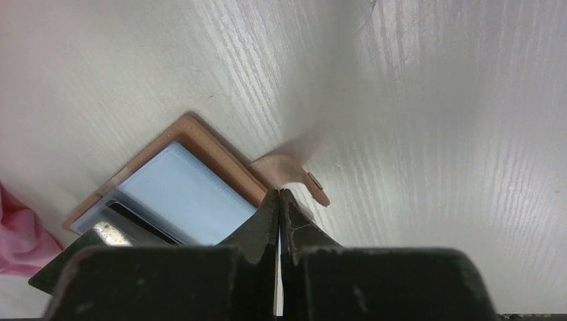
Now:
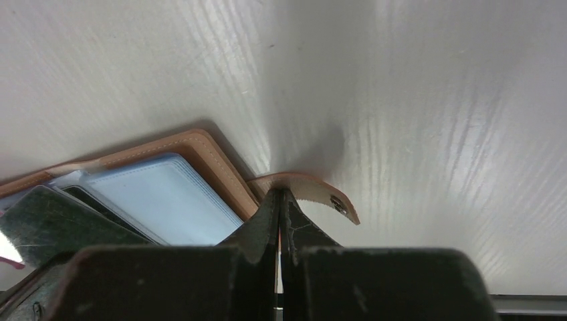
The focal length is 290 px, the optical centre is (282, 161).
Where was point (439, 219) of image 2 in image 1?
[392, 226]
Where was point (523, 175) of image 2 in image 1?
[441, 179]
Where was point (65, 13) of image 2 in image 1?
[83, 90]
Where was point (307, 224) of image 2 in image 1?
on the gripper
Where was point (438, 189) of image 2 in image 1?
[376, 198]
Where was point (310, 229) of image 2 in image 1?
on the gripper
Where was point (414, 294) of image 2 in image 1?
on the gripper
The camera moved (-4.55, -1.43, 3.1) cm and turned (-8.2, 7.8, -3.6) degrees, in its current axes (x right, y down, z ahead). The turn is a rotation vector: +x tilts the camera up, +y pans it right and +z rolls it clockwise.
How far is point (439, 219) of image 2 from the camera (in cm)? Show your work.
In image 1: (392, 226)
Lens distortion: small
Without the rotation = (392, 226) rotated by (8.2, -7.8, 3.6) degrees = (344, 187)
Parallax in x = 344 - 439 = -95 px
Pixels from centre = 344 - 282 = 62 px
Depth = (focal length * move right - pixels from centre * move ahead) / parallax = (290 * (-4.55) - 62 * 3.1) / (-95) = (-1319.5 - 192.2) / (-95) = -1511.7 / (-95) = 15.9 cm
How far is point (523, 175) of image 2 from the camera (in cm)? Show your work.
In image 1: (441, 179)
Lens distortion: small
Without the rotation = (441, 179) rotated by (8.2, -7.8, 3.6) degrees = (393, 146)
Parallax in x = 393 - 523 = -130 px
Pixels from centre = 393 - 282 = 111 px
Depth = (focal length * move right - pixels from centre * move ahead) / parallax = (290 * (-4.55) - 111 * 3.1) / (-130) = (-1319.5 - 344.1) / (-130) = -1663.6 / (-130) = 12.8 cm
